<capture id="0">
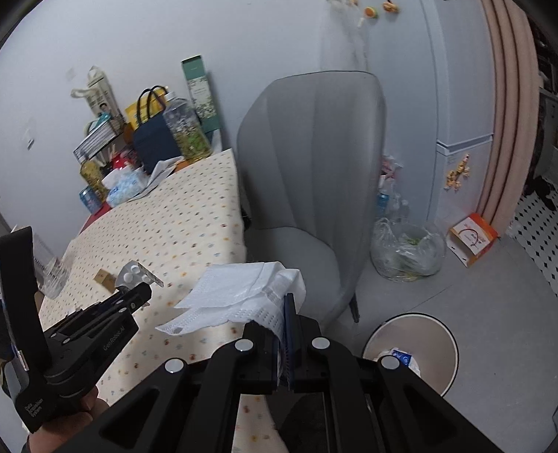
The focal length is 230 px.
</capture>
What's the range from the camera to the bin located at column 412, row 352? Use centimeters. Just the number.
52.3
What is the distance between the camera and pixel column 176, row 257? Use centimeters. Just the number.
32.4
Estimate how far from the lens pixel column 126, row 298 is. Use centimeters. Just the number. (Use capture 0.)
16.1
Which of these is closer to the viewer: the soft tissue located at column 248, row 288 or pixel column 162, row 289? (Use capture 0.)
soft tissue located at column 248, row 288
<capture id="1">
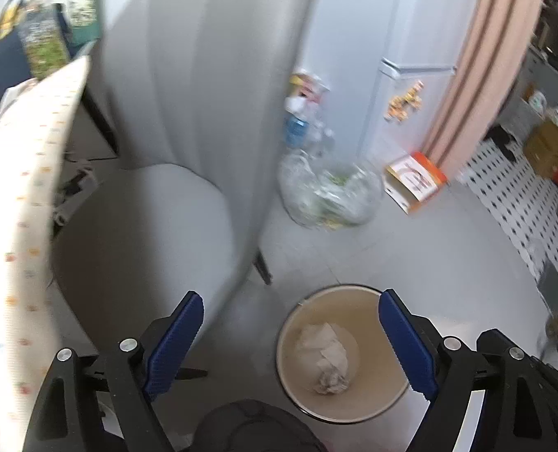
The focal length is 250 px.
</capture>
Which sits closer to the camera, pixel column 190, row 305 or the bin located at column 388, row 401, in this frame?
pixel column 190, row 305
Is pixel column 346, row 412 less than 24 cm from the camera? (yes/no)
no
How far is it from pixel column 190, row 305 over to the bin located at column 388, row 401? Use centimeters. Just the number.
40.0
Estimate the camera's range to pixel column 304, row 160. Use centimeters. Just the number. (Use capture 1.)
81.0
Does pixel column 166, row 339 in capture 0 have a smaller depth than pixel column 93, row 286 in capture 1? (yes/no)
yes
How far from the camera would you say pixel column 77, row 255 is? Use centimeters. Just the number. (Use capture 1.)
41.2
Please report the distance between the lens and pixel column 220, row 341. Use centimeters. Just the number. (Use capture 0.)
20.5
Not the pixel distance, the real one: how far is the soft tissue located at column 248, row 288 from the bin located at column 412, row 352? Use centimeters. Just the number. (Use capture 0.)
68.2
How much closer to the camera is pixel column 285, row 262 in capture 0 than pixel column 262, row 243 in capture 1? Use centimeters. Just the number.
27.8
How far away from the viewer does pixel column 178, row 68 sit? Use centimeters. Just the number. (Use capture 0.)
74.0
